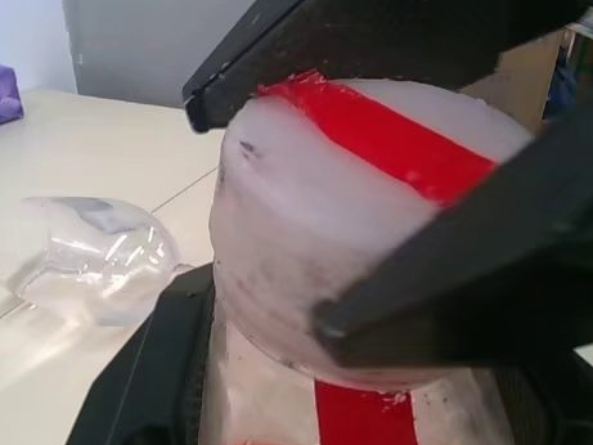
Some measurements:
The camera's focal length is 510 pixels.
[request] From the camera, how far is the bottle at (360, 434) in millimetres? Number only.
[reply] 66
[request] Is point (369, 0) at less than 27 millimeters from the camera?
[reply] no
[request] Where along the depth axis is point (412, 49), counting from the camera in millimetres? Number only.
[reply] 74
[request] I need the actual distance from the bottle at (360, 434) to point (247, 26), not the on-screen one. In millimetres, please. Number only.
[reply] 56
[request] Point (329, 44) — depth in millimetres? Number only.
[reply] 68
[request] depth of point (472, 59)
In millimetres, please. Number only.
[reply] 81
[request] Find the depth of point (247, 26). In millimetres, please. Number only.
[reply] 69
